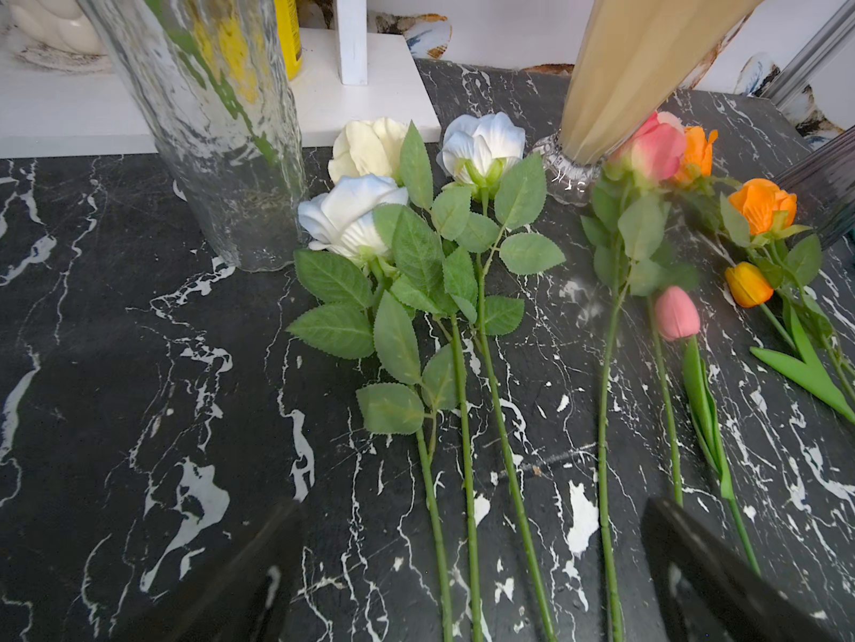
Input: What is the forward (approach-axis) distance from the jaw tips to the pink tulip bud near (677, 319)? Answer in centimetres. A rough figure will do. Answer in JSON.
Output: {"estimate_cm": 21}
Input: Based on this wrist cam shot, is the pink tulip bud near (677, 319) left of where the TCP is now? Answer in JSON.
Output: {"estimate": false}
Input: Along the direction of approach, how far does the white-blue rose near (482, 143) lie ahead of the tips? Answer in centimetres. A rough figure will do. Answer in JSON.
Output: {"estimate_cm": 27}
